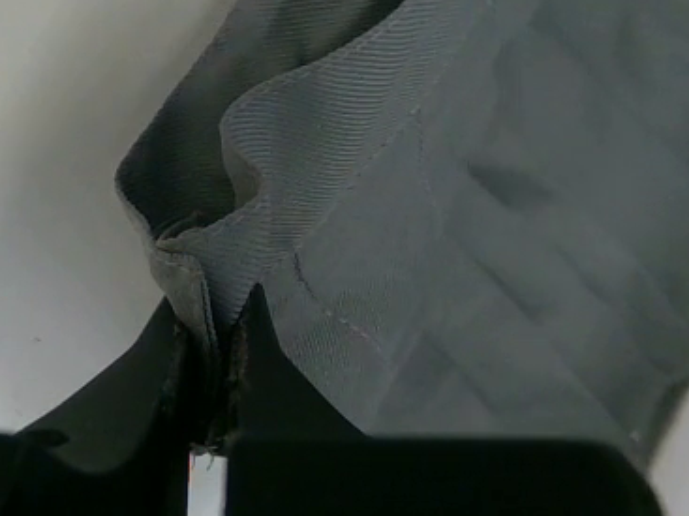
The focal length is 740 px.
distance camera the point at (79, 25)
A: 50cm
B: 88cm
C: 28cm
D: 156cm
C
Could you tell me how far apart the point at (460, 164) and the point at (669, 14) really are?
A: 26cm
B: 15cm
B
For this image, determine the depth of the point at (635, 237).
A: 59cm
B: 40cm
B
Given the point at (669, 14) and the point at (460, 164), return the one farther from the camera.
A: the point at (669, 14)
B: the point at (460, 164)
A
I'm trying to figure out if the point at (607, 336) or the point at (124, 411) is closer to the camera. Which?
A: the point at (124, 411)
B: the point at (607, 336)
A
